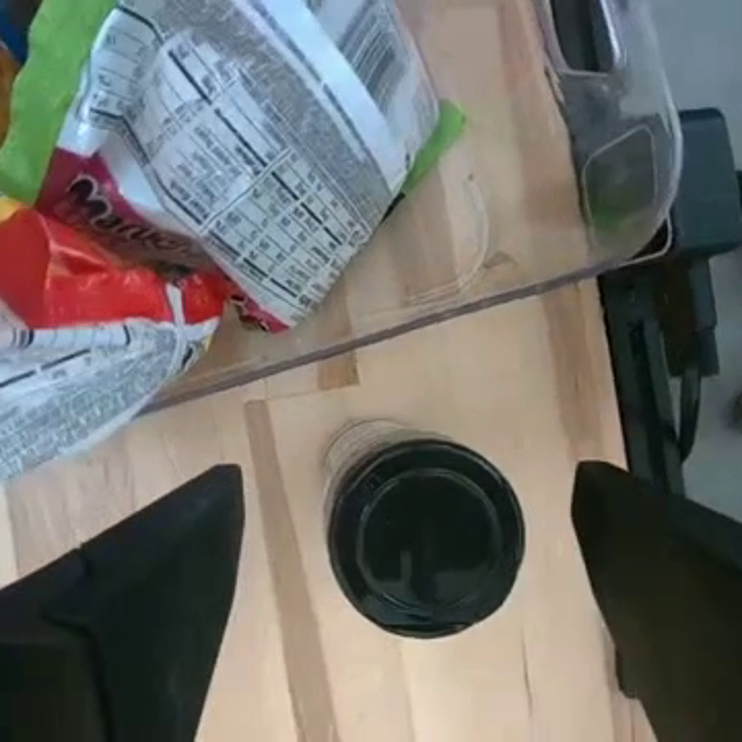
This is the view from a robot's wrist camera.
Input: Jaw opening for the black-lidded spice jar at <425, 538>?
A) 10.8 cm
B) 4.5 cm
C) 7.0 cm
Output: B) 4.5 cm
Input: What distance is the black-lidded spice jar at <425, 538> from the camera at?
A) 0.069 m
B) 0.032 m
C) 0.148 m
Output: C) 0.148 m
